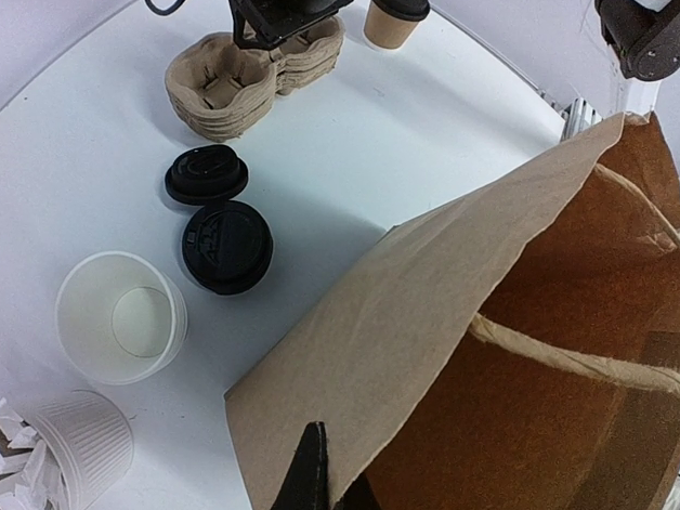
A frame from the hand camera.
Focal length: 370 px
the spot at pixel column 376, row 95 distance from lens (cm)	47.9
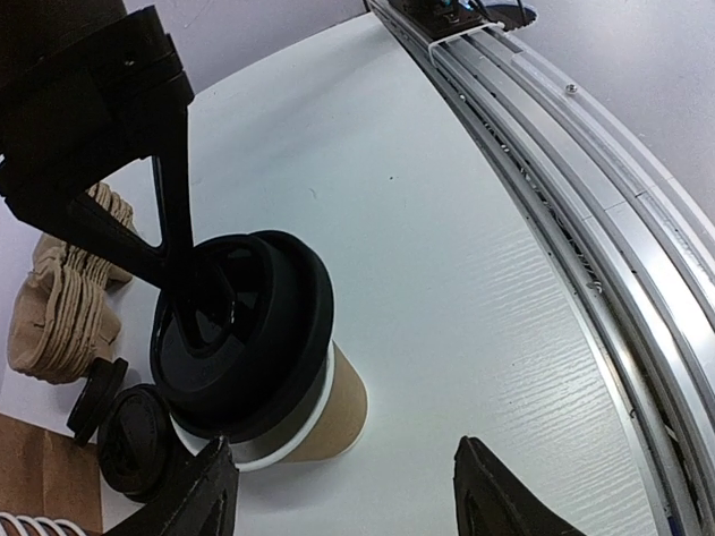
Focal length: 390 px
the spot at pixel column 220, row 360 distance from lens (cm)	12.1
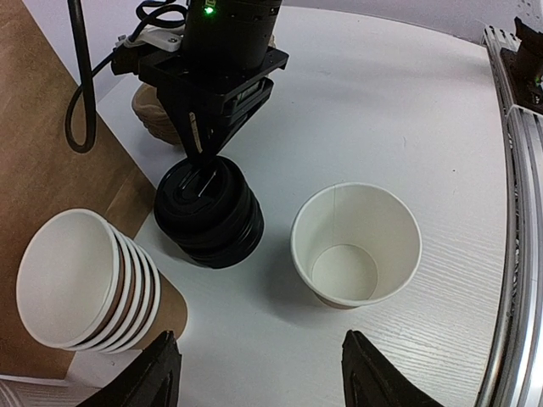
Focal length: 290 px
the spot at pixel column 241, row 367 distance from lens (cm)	22.4
